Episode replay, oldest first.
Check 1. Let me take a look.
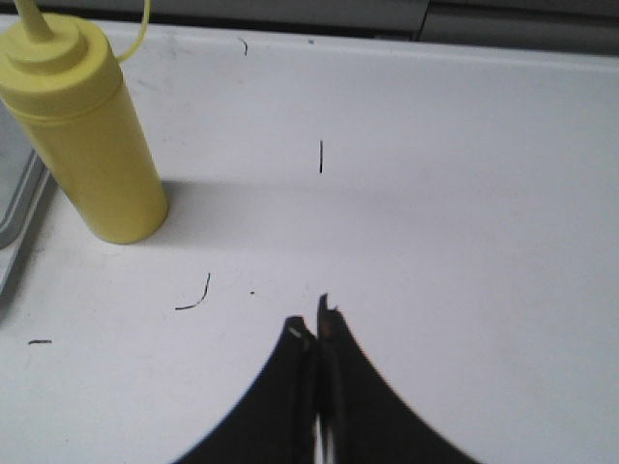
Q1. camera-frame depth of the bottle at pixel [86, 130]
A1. From the lens, the bottle at pixel [86, 130] is about 264 millimeters away.

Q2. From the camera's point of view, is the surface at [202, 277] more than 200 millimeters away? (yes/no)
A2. Yes

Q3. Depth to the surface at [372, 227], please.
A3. In this image, the depth of the surface at [372, 227] is roughly 397 millimeters.

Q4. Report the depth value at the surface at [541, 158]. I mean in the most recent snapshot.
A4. The estimated depth of the surface at [541, 158] from the camera is 448 millimeters.

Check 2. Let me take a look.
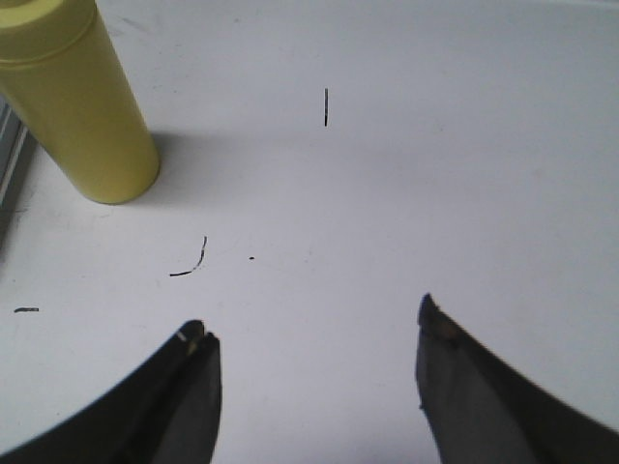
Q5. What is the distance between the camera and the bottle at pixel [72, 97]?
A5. In camera coordinates, the bottle at pixel [72, 97] has a depth of 246 millimeters.

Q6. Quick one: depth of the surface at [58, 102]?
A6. Along the camera's viewing axis, the surface at [58, 102] is 244 millimeters out.

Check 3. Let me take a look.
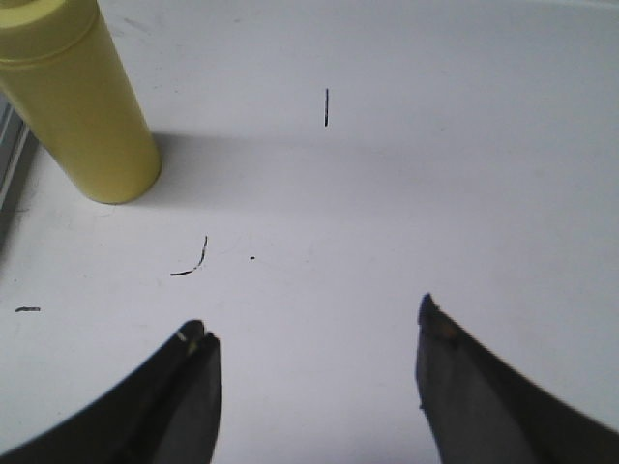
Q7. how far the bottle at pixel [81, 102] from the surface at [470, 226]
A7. In the real scene, the bottle at pixel [81, 102] and the surface at [470, 226] are separated by 272 millimeters, point to point.

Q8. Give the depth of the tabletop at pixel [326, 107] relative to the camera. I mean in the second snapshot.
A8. The tabletop at pixel [326, 107] is at a depth of 400 millimeters.

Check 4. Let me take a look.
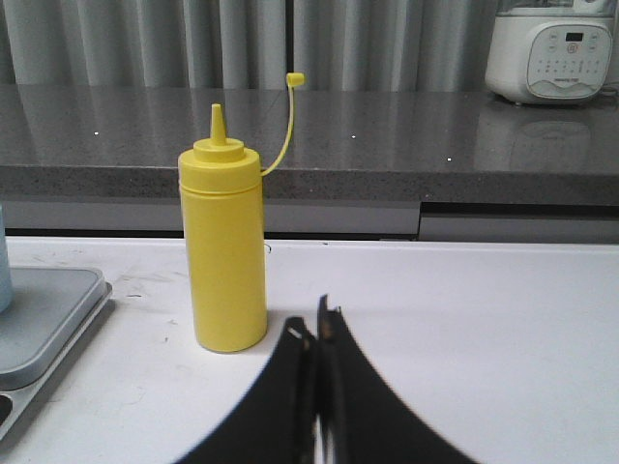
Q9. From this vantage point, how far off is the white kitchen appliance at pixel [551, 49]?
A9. The image puts the white kitchen appliance at pixel [551, 49] at a depth of 852 millimeters.

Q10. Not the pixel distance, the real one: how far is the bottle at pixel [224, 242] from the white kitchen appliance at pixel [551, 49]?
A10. The actual distance between the bottle at pixel [224, 242] and the white kitchen appliance at pixel [551, 49] is close to 767 millimeters.

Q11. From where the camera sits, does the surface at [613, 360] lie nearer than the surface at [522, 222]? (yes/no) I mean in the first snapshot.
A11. Yes

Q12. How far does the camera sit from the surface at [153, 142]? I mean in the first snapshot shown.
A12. The range from the camera to the surface at [153, 142] is 429 millimeters.

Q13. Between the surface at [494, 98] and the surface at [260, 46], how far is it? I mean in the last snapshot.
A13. As the crow flies, the surface at [260, 46] to the surface at [494, 98] is 548 millimeters.

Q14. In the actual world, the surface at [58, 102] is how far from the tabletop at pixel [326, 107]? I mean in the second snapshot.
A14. The distance of the surface at [58, 102] from the tabletop at pixel [326, 107] is about 214 millimeters.

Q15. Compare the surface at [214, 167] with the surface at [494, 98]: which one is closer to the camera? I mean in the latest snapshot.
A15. Of the two, the surface at [214, 167] and the surface at [494, 98], the one nearest the camera is the surface at [214, 167].

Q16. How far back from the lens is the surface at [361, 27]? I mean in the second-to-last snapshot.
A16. Looking through the camera, the surface at [361, 27] is about 441 millimeters away.

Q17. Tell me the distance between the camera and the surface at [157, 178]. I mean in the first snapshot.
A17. The distance from the camera to the surface at [157, 178] is 361 millimeters.

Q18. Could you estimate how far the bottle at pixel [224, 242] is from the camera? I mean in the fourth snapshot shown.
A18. The estimated depth of the bottle at pixel [224, 242] from the camera is 363 millimeters.

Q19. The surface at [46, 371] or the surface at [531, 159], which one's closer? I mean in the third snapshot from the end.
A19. Looking at the surface at [531, 159] and the surface at [46, 371], what sits nearer the lens is the surface at [46, 371].

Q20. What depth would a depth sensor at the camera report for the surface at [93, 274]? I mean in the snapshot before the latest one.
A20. In camera coordinates, the surface at [93, 274] has a depth of 327 millimeters.

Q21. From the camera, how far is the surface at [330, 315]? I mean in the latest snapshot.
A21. The estimated depth of the surface at [330, 315] from the camera is 108 millimeters.

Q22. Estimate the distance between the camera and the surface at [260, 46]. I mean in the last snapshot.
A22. The camera sees the surface at [260, 46] at a depth of 1135 millimeters.

